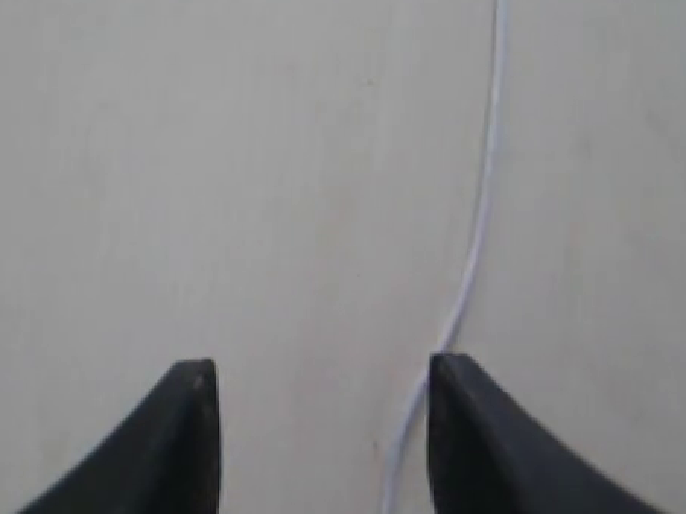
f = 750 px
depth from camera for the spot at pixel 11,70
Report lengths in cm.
19.0
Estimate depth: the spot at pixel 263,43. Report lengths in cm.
18.6
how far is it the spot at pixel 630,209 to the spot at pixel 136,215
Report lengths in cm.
11.8
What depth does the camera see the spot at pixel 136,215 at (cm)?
18.5
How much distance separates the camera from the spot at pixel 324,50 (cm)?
18.5
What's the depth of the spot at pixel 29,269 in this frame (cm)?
18.5
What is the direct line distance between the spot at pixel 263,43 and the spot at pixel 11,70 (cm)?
6.7
